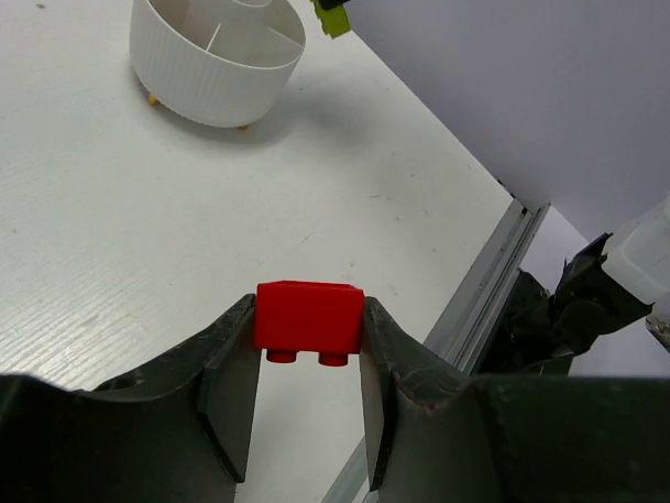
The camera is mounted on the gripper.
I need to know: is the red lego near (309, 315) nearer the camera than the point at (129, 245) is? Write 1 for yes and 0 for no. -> 1
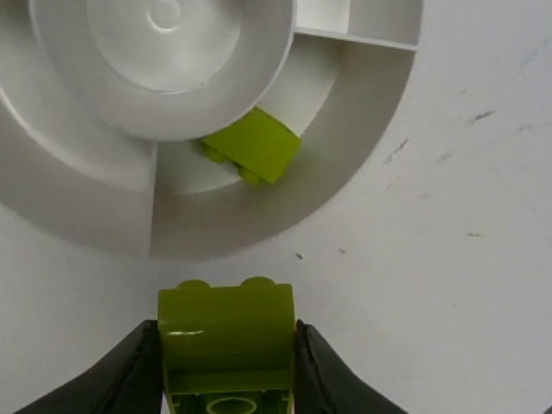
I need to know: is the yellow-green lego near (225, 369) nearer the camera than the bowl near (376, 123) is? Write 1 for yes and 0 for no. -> 1
